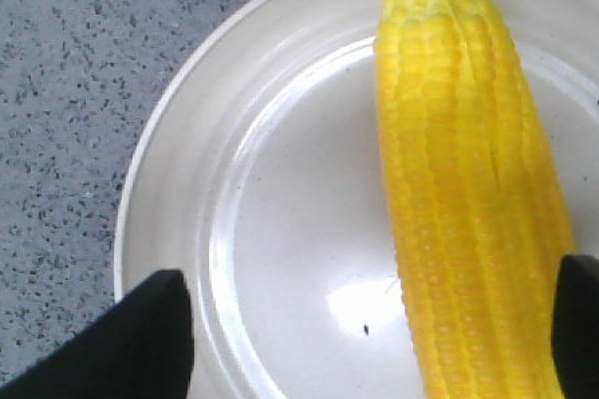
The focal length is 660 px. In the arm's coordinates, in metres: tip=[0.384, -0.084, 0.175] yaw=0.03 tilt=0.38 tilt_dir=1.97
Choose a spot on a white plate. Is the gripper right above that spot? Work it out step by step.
White plate: at (251, 193)
Spot straight below the gripper: (401, 247)
Error right in the picture ≈ -0.053 m
Error up in the picture ≈ 0.009 m
Picture right, in the arm's axes = (cos(yaw), sin(yaw)) = (cos(0.03), sin(0.03)) = (1.000, 0.030)
Picture up, in the arm's axes = (-sin(yaw), cos(yaw)) = (-0.030, 1.000)
Move = error right × picture right + error up × picture up = -0.053 × (1.000, 0.030) + 0.009 × (-0.030, 1.000) = (-0.053, 0.007) m
Goal = tip + move = (0.384, -0.084) + (-0.053, 0.007) = (0.331, -0.077) m
Length of the move = √((-0.053)² + 0.007²) = 0.053 m
Lined up (within 0.02 m)? 0.053 ≥ 0.02, so no
